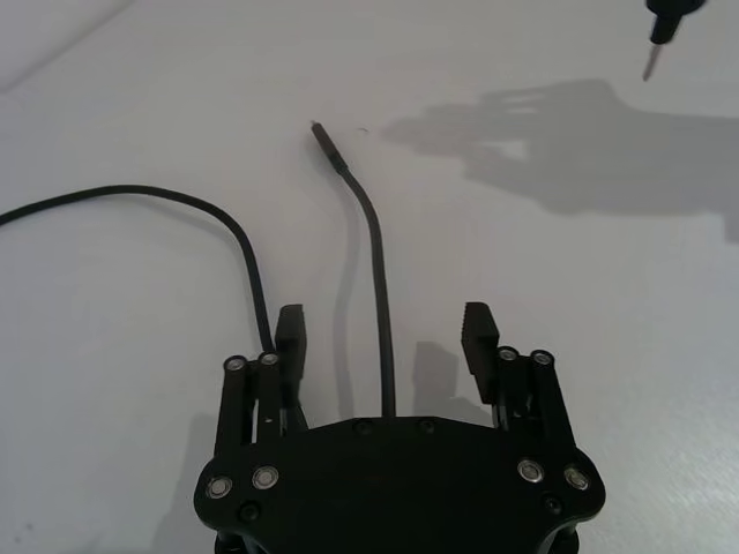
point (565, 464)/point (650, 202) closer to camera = point (565, 464)
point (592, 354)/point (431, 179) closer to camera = point (592, 354)
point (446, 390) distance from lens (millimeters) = 174
